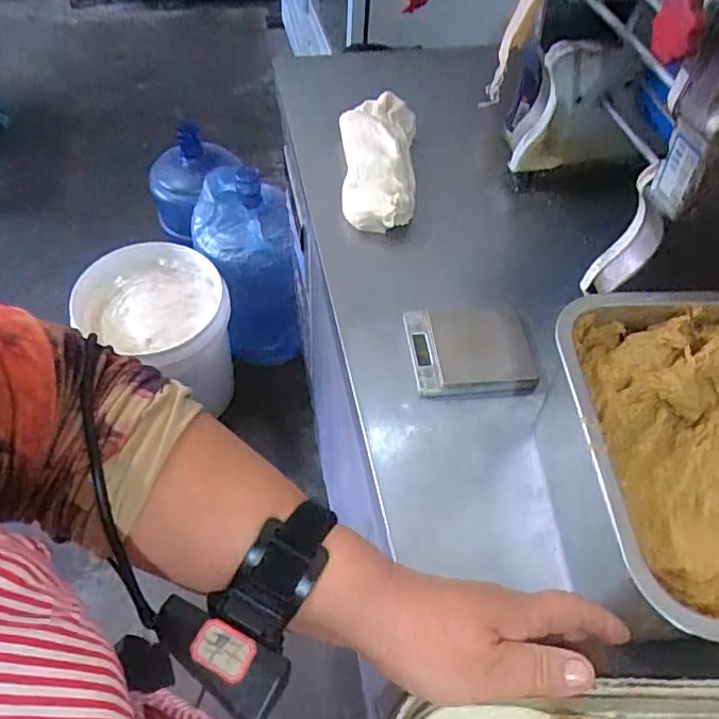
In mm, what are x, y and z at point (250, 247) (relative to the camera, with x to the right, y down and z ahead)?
(-235, -242, 1279)

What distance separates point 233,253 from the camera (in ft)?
4.212

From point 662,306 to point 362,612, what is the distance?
1.210 ft

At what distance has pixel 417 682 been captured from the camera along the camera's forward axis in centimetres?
28.0

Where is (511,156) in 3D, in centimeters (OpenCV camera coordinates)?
(20.5, -27.4, 80.4)

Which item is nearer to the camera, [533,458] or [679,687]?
[679,687]

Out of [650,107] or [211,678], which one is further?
[650,107]

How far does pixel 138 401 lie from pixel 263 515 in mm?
87

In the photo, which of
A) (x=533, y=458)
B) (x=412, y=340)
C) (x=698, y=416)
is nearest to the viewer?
(x=698, y=416)

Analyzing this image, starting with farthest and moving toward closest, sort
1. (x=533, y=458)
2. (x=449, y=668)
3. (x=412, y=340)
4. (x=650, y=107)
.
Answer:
(x=650, y=107)
(x=412, y=340)
(x=533, y=458)
(x=449, y=668)

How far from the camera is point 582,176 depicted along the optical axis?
2.662 ft

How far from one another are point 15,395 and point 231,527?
0.116m

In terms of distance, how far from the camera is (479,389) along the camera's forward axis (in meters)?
0.611

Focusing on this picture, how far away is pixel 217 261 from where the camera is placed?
130.1 centimetres

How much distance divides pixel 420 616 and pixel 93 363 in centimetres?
20.7

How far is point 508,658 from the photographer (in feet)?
0.914

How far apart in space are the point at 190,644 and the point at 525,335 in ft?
1.708

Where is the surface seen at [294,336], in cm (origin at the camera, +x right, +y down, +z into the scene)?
(-16.4, -5.7, 149.3)

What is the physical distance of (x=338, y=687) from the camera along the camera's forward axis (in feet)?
3.624

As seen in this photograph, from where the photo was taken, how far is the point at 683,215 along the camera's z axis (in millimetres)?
528

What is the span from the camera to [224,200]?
4.416ft

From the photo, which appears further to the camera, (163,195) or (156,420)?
(163,195)

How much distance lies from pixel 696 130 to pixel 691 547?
12.83 inches
